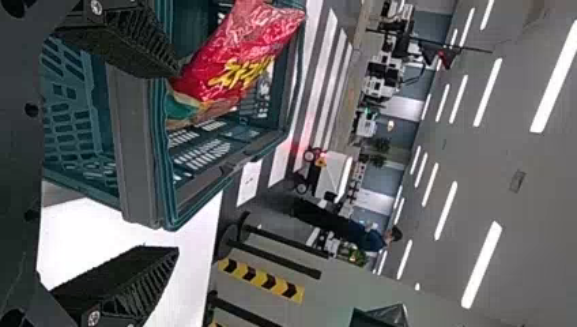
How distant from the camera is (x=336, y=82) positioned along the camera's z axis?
542.5 centimetres

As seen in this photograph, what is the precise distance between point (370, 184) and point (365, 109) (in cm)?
677.9

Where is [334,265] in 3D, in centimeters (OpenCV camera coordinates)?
(45.7, 103.7, 296.9)

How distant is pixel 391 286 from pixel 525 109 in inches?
116.85

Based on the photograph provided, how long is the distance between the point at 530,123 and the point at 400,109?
10.783 m

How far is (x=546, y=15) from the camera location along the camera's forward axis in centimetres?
400.8

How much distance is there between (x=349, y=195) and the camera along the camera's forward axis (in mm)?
14487

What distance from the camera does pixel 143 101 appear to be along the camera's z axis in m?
0.200

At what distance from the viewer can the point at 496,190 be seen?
13.099 feet

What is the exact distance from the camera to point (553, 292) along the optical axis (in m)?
2.419

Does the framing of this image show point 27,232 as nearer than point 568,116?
Yes

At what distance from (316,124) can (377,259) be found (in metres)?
9.240

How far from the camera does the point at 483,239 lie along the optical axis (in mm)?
3939

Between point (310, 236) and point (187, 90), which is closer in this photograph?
point (187, 90)

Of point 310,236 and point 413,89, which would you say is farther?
point 413,89

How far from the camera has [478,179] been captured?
474.4 cm

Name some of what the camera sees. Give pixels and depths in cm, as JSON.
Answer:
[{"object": "red bag", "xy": [236, 61], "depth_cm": 32.5}]

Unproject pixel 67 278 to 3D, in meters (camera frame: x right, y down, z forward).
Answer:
(-0.268, 0.141, 0.354)
